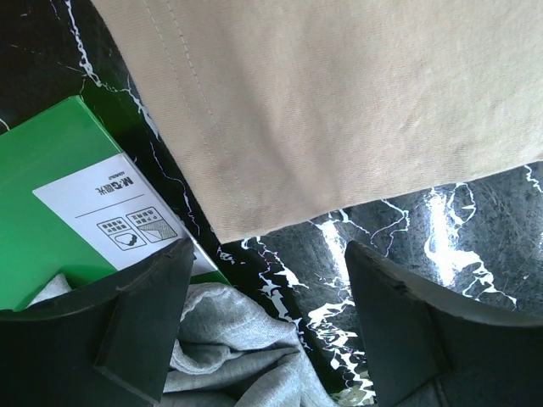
**How deep is the tan cloth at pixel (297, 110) relative to the fingertips, in the gripper's pointing direction in centimeters?**
2.5

**The tan cloth — left of the gripper or not?**
no

